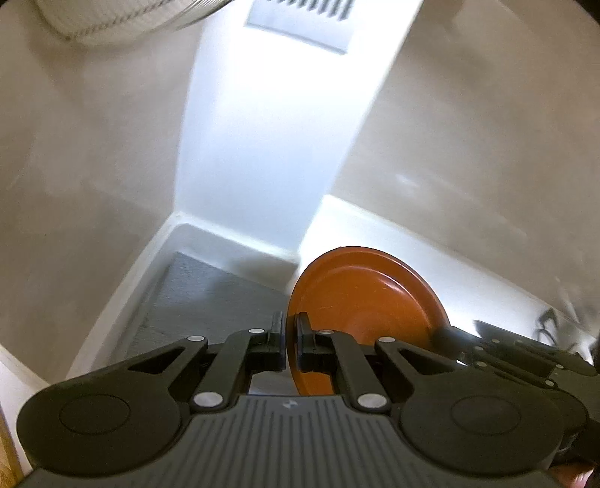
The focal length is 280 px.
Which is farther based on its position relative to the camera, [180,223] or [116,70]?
[180,223]

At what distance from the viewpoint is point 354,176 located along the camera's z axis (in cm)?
37.1

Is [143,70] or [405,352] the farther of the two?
[143,70]

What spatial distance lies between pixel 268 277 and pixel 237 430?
248 mm

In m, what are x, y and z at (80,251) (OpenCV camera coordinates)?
(-0.128, 0.000, 0.130)

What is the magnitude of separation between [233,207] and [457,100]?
303 mm

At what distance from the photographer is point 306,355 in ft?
0.33

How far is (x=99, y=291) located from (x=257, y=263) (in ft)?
0.53

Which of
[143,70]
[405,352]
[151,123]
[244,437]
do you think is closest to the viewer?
[244,437]

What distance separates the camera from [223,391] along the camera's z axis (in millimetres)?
62

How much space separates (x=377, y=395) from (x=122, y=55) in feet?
0.57

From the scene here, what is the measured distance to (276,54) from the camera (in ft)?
0.53

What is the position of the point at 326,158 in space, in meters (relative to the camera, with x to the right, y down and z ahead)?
(0.026, -0.075, 0.214)

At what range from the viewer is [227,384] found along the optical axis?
0.07 m

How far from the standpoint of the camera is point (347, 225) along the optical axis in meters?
0.41

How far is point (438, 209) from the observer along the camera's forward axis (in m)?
0.38

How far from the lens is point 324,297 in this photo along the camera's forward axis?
0.18 metres

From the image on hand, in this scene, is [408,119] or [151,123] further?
[408,119]

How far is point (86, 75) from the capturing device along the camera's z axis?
78mm

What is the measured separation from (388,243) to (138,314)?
1.179 feet

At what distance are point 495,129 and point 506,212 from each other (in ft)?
0.49

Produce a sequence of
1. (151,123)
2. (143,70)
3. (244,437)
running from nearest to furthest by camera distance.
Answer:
(244,437)
(143,70)
(151,123)

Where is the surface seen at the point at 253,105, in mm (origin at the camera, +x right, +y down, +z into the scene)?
(-30, -112, 189)
